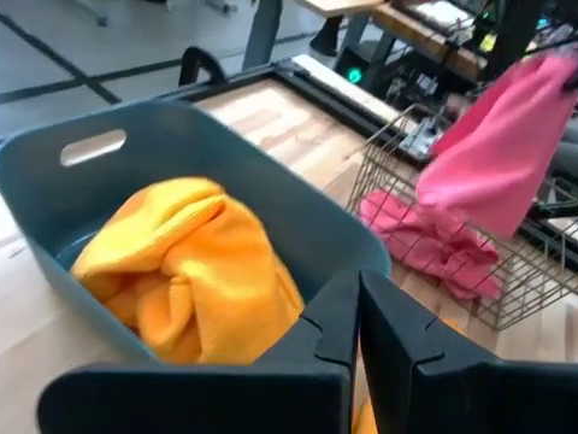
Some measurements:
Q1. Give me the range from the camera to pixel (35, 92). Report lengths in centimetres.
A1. 198.7 cm

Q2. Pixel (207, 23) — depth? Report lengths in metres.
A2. 3.249 m

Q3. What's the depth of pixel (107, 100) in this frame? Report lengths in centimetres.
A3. 212.0 cm

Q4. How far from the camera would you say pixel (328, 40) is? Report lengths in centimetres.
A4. 336.6 cm

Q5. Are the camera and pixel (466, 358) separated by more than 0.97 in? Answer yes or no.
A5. yes

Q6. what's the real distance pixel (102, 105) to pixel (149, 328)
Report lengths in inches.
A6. 82.1 in

